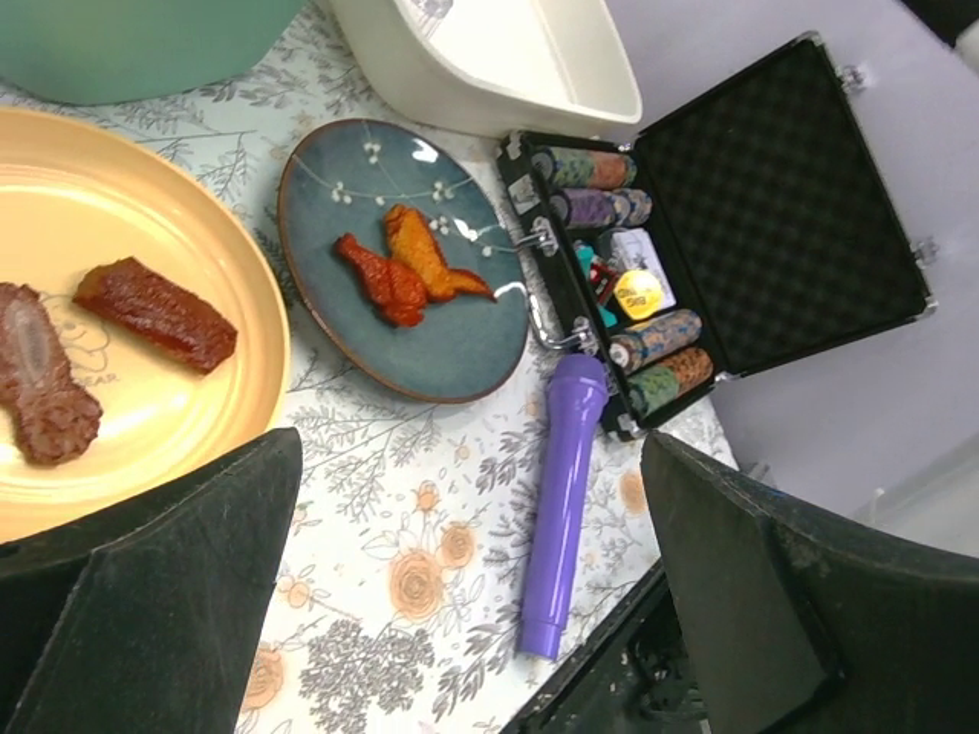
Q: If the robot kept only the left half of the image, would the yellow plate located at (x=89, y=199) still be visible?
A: Yes.
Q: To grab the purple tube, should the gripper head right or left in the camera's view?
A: Right.
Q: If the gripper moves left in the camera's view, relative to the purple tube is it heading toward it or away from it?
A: Away from it.
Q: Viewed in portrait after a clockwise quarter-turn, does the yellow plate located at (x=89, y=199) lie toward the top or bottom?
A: Top.
